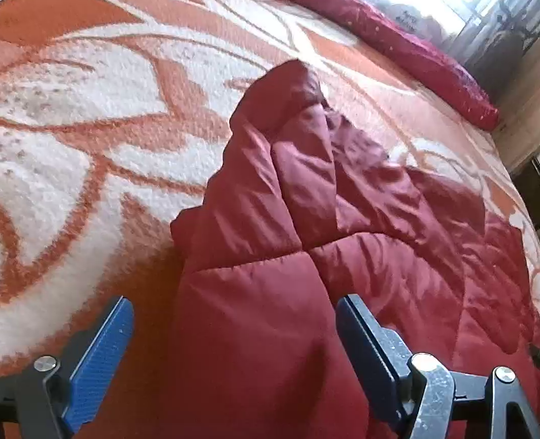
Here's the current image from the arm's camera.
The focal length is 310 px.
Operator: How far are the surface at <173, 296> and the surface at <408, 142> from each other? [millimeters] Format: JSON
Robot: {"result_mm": 535}
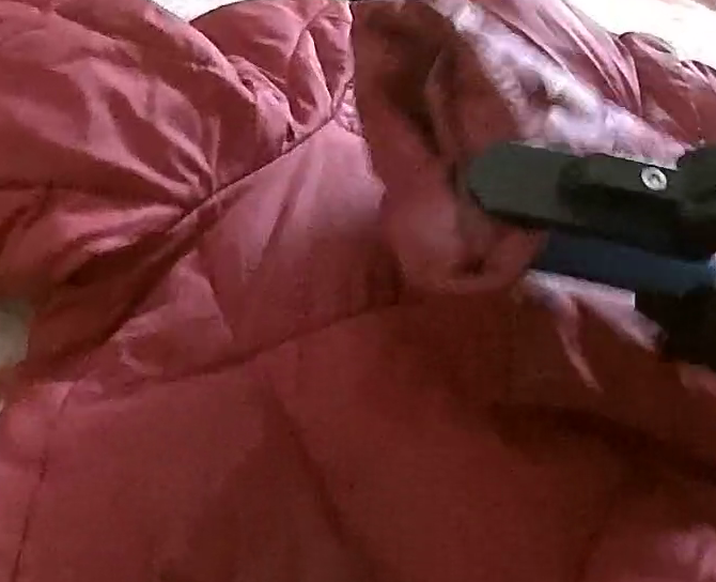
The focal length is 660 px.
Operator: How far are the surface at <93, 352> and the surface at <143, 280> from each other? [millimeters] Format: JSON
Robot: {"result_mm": 23}
